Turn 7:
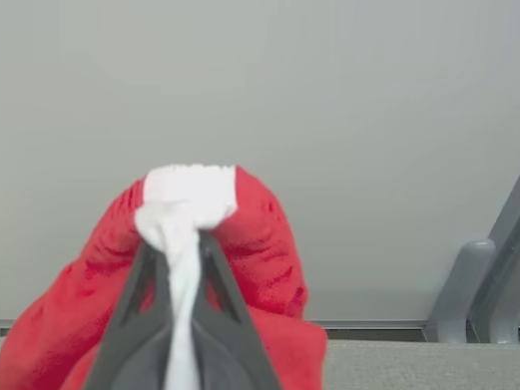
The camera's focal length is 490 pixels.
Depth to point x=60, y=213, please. 56.9 centimeters
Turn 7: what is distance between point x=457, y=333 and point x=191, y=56 53.4 centimeters
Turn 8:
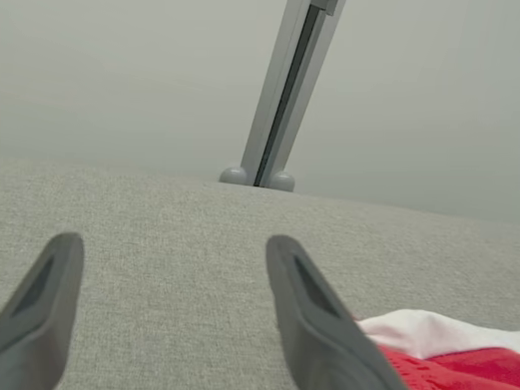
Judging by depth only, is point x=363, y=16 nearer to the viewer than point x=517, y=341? No
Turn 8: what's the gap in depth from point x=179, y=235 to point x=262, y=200 8.4 centimeters
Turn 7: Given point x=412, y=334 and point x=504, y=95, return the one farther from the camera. Point x=412, y=334
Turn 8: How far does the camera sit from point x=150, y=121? 65.9 centimeters
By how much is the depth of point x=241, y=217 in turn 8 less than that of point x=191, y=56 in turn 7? 9.6 centimeters
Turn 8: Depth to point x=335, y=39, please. 66.0 centimeters
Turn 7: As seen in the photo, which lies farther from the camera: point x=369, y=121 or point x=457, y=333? Point x=457, y=333
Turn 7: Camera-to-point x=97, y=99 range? 48.1 centimeters
